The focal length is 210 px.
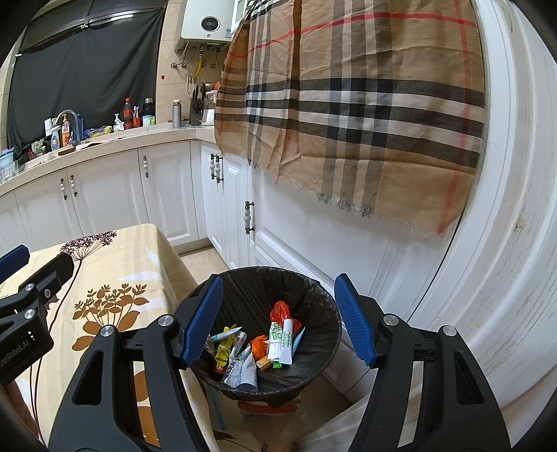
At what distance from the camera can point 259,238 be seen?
71.9 cm

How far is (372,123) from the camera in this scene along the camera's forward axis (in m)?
0.25

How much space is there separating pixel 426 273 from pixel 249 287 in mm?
337

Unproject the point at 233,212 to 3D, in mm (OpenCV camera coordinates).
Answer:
(-188, -48, 863)

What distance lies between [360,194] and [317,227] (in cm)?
17.6

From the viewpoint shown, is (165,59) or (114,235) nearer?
(114,235)

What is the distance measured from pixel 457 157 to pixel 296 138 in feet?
0.92

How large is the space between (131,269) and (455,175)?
489 millimetres

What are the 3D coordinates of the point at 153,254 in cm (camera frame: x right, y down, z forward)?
(-22.2, 5.3, 32.8)

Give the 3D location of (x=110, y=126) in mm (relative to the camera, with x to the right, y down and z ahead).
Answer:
(-1240, -720, 1089)

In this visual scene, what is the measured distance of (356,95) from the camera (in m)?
0.25

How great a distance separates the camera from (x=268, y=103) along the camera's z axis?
1.369 ft

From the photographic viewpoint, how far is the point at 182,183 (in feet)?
3.62

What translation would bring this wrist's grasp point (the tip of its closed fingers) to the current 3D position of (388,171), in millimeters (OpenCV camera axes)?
(149, -110, 134)

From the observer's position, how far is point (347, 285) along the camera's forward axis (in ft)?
0.34

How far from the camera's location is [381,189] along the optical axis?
27.9cm

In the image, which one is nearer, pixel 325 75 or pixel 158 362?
pixel 158 362

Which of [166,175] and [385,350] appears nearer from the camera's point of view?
[385,350]

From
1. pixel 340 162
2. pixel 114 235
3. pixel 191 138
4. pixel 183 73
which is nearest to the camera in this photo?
pixel 340 162

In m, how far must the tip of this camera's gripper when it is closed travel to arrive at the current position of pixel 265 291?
0.33

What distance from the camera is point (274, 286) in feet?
1.44

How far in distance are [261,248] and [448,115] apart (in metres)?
0.65

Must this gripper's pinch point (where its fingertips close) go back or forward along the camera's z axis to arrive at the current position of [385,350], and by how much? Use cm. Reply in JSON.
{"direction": "back", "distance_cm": 6.9}

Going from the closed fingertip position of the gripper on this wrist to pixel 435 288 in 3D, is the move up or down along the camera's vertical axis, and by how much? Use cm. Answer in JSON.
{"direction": "down", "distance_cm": 6.6}

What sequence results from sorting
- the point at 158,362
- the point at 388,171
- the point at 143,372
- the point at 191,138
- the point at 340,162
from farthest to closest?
the point at 191,138, the point at 340,162, the point at 388,171, the point at 143,372, the point at 158,362

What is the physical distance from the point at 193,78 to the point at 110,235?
1.46 m

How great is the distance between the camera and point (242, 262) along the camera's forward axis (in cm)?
91.3
